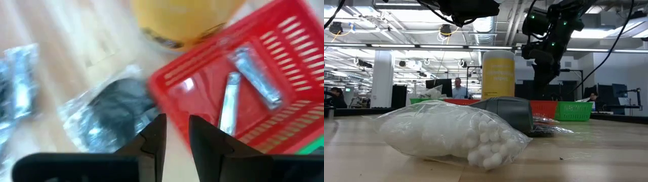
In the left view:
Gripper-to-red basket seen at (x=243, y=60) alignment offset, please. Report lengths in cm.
Right by 8 cm and up by 2 cm.
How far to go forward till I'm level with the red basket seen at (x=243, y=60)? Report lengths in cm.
9 cm.
